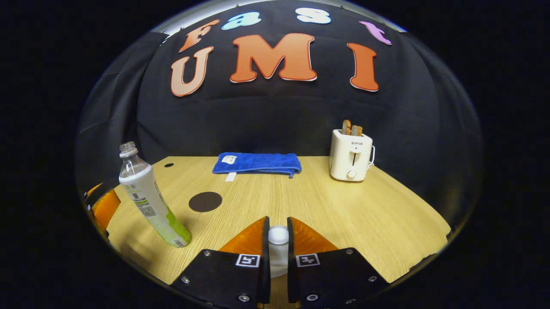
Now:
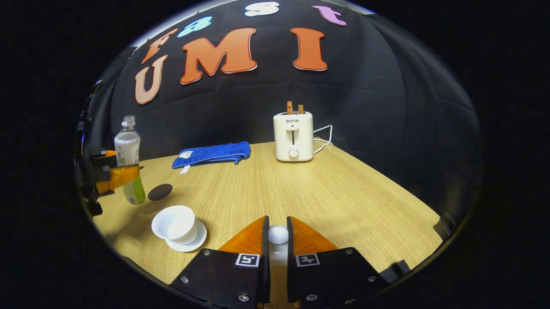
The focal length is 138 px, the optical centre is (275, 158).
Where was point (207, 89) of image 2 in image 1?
[259, 93]
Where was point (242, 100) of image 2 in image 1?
[297, 111]
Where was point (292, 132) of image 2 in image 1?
[354, 154]
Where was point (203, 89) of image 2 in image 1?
[254, 92]
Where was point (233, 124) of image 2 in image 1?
[284, 133]
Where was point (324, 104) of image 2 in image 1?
[372, 125]
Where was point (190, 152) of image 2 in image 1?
[234, 158]
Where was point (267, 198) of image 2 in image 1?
[336, 218]
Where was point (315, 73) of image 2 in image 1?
[367, 93]
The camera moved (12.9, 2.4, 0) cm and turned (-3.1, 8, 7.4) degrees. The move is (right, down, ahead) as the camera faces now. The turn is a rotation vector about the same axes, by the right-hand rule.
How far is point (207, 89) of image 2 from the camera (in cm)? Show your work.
Same point in image 1: (259, 93)
Lens distortion: too large to triangulate
Depth ≈ 48.4 cm
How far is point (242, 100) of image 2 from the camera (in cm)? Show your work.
Same point in image 1: (297, 111)
Lens distortion: too large to triangulate
Depth ≈ 54.0 cm
